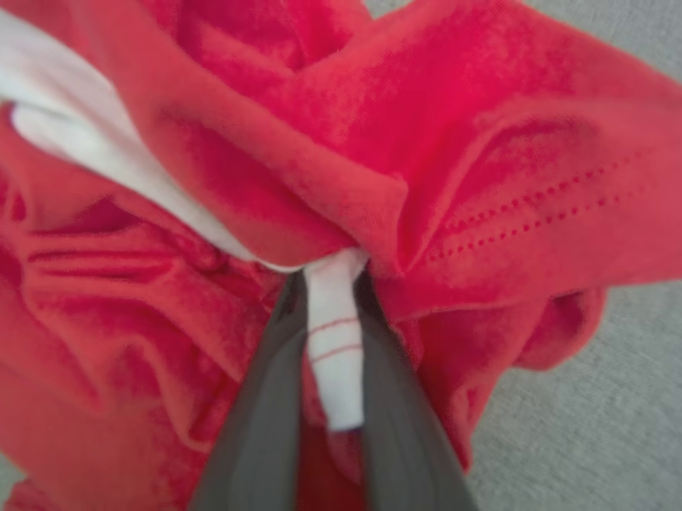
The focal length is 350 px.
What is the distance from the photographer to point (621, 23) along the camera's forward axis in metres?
0.119

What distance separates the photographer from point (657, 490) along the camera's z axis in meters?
0.094

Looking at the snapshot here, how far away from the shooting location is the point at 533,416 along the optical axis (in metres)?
0.096

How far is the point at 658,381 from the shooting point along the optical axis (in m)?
0.098

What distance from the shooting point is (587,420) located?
0.097 metres

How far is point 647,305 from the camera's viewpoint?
102 mm

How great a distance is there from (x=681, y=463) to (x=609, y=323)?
4.4 cm

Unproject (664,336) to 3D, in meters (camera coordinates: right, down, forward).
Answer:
(0.095, 0.024, 0.100)

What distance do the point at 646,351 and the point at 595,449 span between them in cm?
3.2

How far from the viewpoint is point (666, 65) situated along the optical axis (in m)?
0.117

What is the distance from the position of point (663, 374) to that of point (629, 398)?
0.52 inches

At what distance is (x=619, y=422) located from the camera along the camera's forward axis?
0.097 m

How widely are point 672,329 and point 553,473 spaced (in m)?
0.055

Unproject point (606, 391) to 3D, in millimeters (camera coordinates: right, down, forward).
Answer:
(75, 39, 98)
